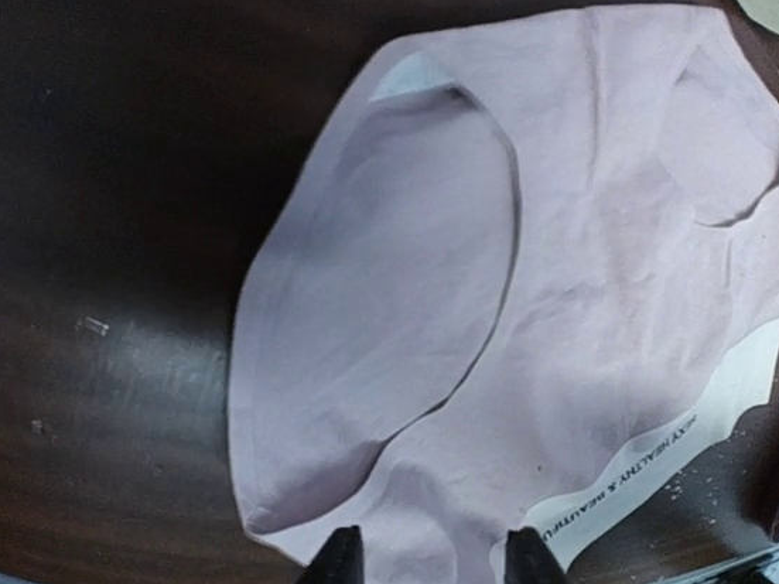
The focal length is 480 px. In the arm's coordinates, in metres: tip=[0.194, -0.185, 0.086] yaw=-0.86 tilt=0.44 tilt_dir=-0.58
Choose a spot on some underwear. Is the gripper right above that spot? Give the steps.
Underwear: at (586, 235)
Where the gripper would land: (341, 392)
Error right in the picture ≈ 0.101 m
Error up in the picture ≈ 0.047 m
Picture right, in the arm's axes = (cos(yaw), sin(yaw)) = (cos(-0.86), sin(-0.86)) = (0.652, -0.758)
Picture up, in the arm's axes = (-sin(yaw), cos(yaw)) = (0.758, 0.652)
Move = error right * picture right + error up * picture up = 0.101 * (0.652, -0.758) + 0.047 * (0.758, 0.652) = (0.101, -0.046) m
Goal = tip + move = (0.194, -0.185) + (0.101, -0.046) = (0.295, -0.231) m
Distance to move = sqrt(0.101^2 + (-0.046)^2) = 0.111 m
Lined up (within 0.02 m)? 0.111 >= 0.02, so no
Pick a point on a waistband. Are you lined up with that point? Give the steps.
Waistband: at (697, 426)
Where the gripper would land: (341, 392)
Error right in the picture ≈ 0.222 m
Error up in the picture ≈ -0.083 m
Picture right, in the arm's axes = (cos(yaw), sin(yaw)) = (cos(-0.86), sin(-0.86)) = (0.652, -0.758)
Picture up, in the arm's axes = (-sin(yaw), cos(yaw)) = (0.758, 0.652)
Move = error right * picture right + error up * picture up = 0.222 * (0.652, -0.758) + (-0.083) * (0.758, 0.652) = (0.082, -0.222) m
Goal = tip + move = (0.194, -0.185) + (0.082, -0.222) = (0.276, -0.407) m
Distance to move = sqrt(0.082^2 + (-0.222)^2) = 0.237 m
Lined up (within 0.02 m)? 0.237 >= 0.02, so no
